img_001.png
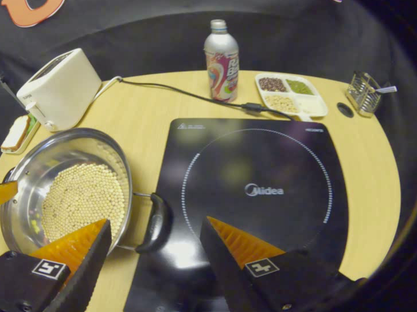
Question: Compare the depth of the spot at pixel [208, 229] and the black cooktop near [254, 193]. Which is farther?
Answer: black cooktop near [254, 193]

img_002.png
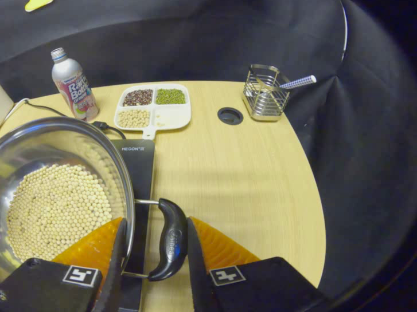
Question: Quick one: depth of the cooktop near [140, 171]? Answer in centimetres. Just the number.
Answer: 23.0

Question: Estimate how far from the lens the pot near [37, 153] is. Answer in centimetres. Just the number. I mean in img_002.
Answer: 17.7

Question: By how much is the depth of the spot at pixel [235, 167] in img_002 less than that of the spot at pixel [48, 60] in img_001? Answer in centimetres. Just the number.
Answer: 9.1

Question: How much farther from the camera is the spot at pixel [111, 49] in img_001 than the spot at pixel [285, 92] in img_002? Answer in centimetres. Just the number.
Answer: 12.6

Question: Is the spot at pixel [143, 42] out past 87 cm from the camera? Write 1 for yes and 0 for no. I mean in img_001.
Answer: 0

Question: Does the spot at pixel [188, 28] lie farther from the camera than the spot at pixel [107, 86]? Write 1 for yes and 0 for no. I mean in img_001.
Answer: 0

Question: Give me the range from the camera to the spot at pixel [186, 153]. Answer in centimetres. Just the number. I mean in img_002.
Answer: 31.0

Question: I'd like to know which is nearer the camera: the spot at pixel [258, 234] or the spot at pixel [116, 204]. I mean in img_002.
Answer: spot at pixel [116, 204]

